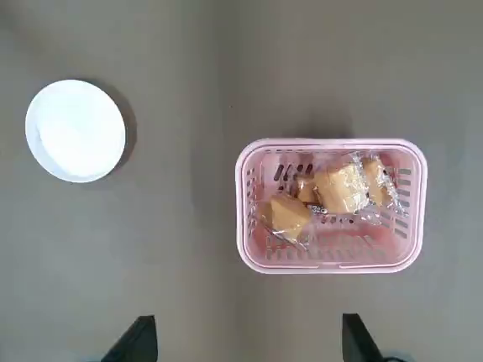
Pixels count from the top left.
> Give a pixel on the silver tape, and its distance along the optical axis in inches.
silver tape not found
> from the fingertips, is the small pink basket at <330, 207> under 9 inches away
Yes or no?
no
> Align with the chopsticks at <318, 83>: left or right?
chopsticks not found
